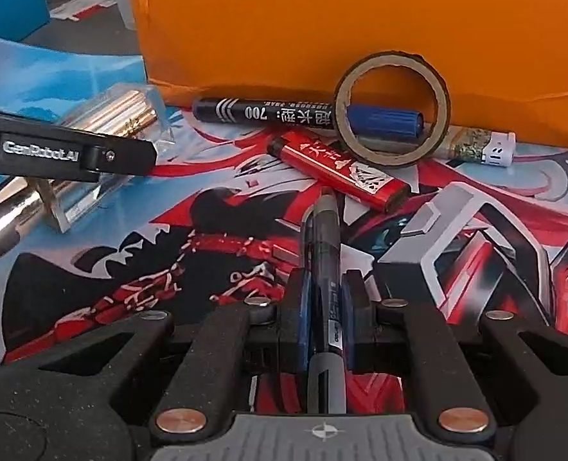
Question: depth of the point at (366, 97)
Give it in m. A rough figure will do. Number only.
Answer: 0.25

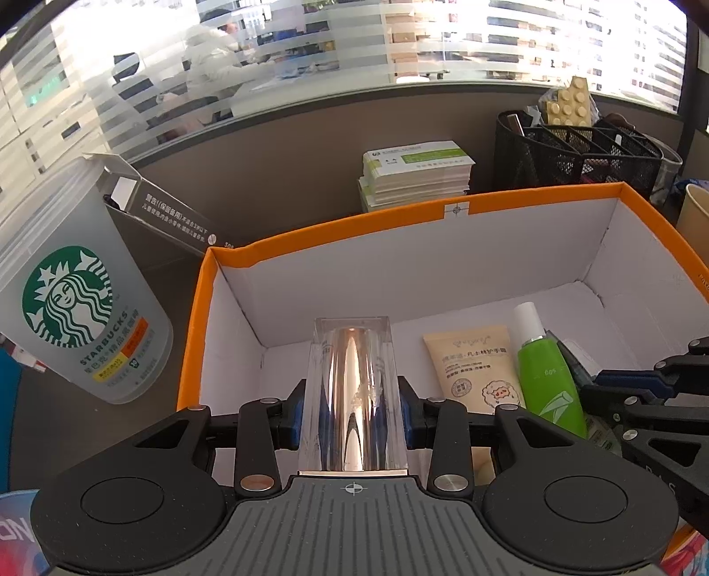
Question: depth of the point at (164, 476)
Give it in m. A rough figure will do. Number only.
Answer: 0.06

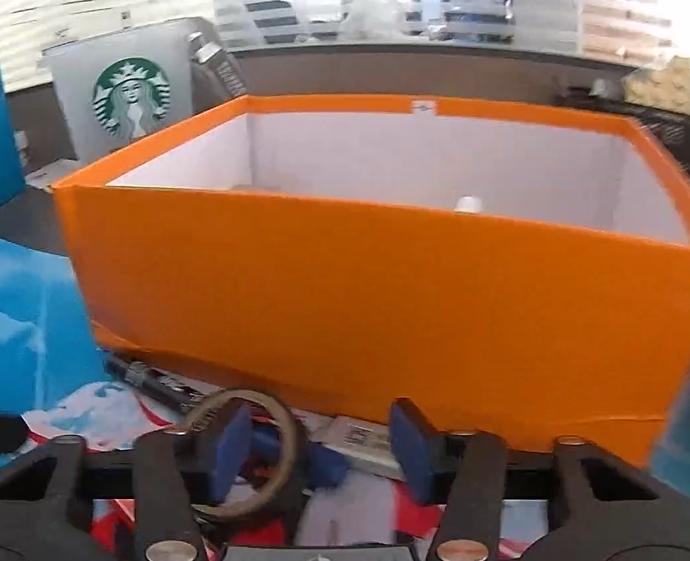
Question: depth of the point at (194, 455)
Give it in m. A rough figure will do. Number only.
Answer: 0.09

